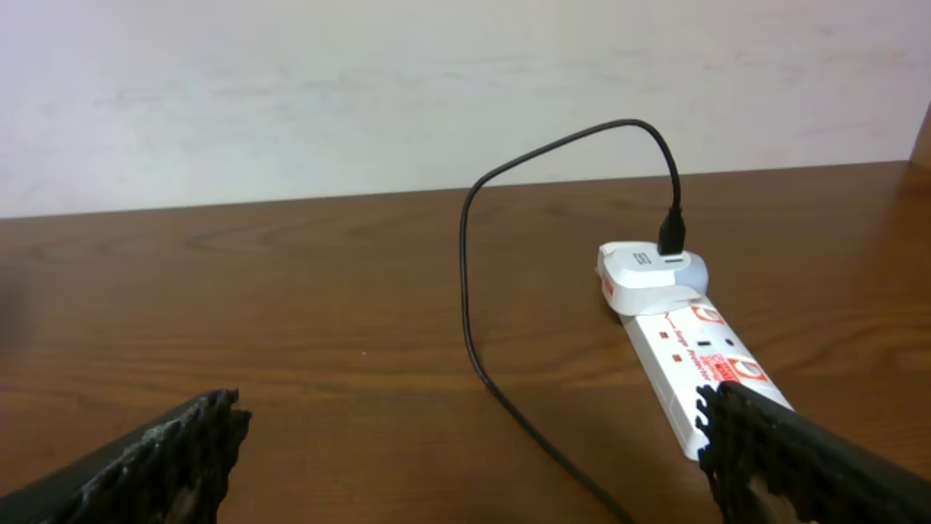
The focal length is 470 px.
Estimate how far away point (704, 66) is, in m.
0.551
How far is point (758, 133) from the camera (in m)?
0.592
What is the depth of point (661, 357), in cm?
29.7
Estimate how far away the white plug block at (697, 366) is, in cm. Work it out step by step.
Actual size ~ 6.1 cm
Endpoints: (654, 390), (741, 343)
Apparent size = sqrt((741 - 654)**2 + (390 - 343)**2) = 99 px
Distance from the camera = focal length * actual size / apparent size = 470 * 6.1 / 99 = 29.0 cm
